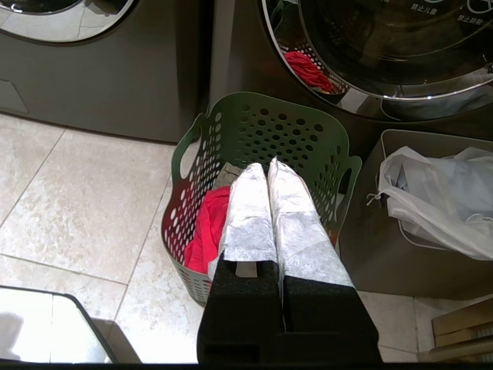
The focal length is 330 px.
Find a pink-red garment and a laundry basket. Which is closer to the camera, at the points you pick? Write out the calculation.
Pink-red garment: pixel (302, 66), depth ≈ 62.2 cm
Laundry basket: pixel (257, 129), depth ≈ 72.6 cm
Comparison: 62.2 < 72.6
Closer to the camera: pink-red garment
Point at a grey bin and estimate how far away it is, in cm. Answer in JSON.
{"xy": [394, 267], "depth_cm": 63.7}
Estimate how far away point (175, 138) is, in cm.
91.9
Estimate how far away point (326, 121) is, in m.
0.664
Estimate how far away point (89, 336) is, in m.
0.448
